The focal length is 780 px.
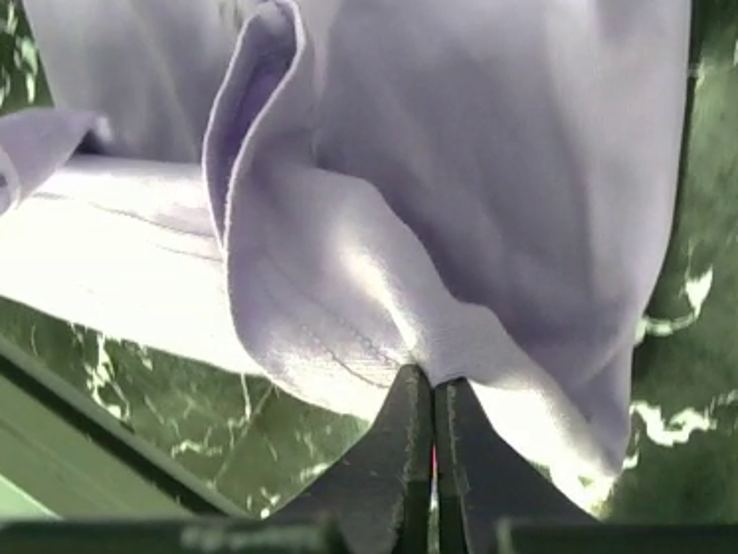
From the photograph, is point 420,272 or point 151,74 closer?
point 420,272

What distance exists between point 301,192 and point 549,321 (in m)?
0.079

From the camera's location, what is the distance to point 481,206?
0.207 m

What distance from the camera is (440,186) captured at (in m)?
0.210

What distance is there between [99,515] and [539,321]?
16.05 inches

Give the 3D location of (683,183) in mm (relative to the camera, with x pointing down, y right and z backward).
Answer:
(-26, 87, -207)

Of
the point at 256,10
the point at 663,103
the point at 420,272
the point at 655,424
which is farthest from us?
the point at 655,424

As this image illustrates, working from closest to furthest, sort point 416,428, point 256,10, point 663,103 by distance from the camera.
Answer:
point 416,428
point 663,103
point 256,10

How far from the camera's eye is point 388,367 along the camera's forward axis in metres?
0.164

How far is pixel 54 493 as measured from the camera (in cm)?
53.7

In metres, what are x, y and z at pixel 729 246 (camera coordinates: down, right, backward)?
(-0.009, 0.102, -0.210)

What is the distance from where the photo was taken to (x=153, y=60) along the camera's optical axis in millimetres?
260

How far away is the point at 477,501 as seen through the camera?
0.083 meters

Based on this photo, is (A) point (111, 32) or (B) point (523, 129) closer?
(B) point (523, 129)

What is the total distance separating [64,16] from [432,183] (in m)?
0.155

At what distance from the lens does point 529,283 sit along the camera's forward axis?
0.691ft

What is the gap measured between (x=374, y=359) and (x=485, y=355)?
0.024 m

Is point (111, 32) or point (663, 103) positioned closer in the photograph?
point (663, 103)

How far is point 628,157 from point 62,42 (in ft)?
0.674

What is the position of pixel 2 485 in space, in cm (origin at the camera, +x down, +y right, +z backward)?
(14.8, -25.9, -57.3)

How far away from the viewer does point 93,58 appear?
0.916 feet

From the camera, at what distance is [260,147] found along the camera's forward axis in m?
0.194
